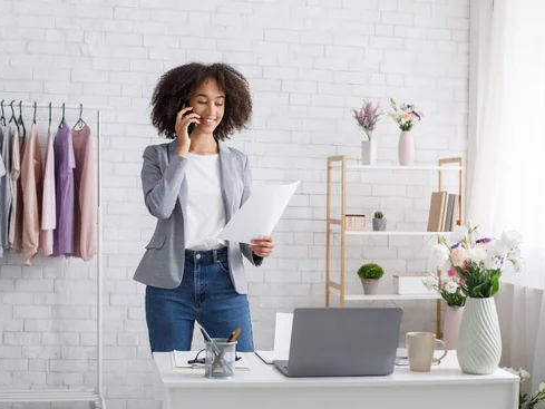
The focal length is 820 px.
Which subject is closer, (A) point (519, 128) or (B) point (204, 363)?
(B) point (204, 363)

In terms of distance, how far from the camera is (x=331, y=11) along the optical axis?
16.4 feet

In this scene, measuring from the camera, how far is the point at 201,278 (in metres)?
2.95

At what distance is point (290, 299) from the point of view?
4.94 m

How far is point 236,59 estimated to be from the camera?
4856 mm

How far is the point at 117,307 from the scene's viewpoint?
15.5 ft

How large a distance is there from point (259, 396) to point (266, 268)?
2686mm

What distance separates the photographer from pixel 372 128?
186 inches

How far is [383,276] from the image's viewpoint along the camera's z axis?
5068 millimetres

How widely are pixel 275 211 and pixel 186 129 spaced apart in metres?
0.52

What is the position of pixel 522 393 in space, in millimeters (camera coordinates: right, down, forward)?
(1289, 978, 4235)

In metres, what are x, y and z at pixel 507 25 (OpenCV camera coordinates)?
(1.33, -1.02, 4.65)

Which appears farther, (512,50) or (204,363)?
(512,50)

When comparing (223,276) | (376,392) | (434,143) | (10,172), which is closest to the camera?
(376,392)

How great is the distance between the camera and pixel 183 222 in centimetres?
297

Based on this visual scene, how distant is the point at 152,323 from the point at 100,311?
160 centimetres

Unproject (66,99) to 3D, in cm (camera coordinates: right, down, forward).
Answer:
(-118, -60, 465)

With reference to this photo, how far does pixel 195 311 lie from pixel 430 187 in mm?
2585

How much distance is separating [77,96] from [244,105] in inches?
70.5

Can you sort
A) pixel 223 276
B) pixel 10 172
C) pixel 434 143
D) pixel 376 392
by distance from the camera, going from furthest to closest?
pixel 434 143, pixel 10 172, pixel 223 276, pixel 376 392

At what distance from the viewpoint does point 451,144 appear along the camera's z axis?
516cm

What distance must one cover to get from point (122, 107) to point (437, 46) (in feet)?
6.55

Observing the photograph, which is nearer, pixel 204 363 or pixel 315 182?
pixel 204 363
